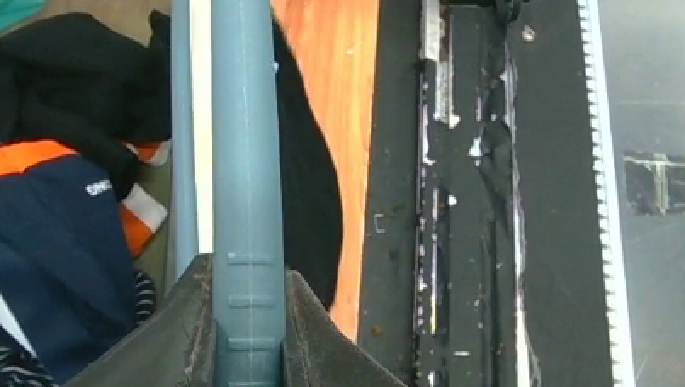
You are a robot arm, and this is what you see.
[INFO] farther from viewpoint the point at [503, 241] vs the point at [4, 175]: The point at [503, 241].
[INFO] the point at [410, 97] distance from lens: 55.5 centimeters.
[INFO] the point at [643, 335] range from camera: 47.3 centimeters.
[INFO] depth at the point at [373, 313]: 48.2 centimeters.
